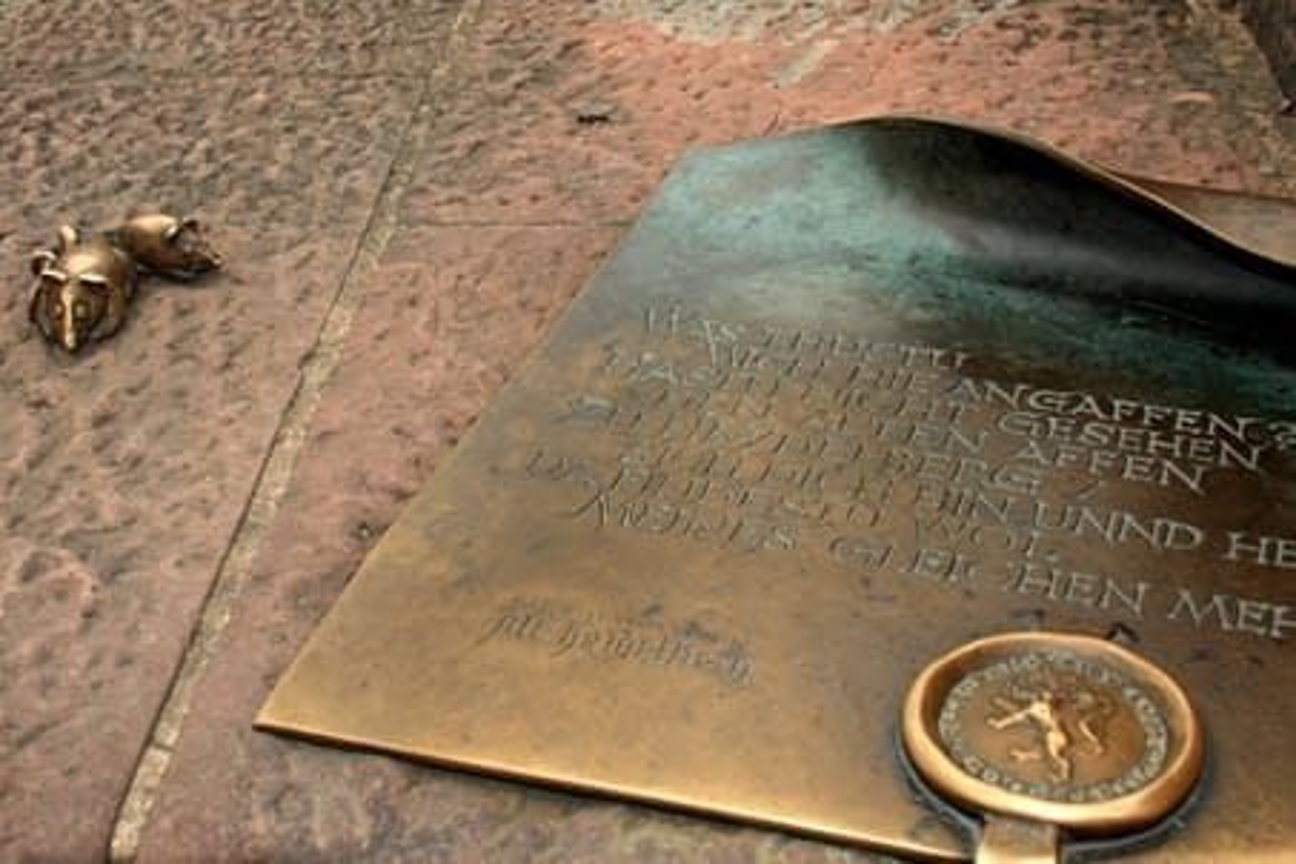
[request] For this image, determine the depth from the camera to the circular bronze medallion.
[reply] About 3.3 ft
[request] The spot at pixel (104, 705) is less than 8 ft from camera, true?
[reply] Yep
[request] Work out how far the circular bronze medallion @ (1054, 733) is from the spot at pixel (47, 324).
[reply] About 2.0 ft
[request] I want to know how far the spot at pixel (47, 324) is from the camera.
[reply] About 4.6 ft
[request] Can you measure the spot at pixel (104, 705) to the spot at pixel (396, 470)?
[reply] About 0.6 ft
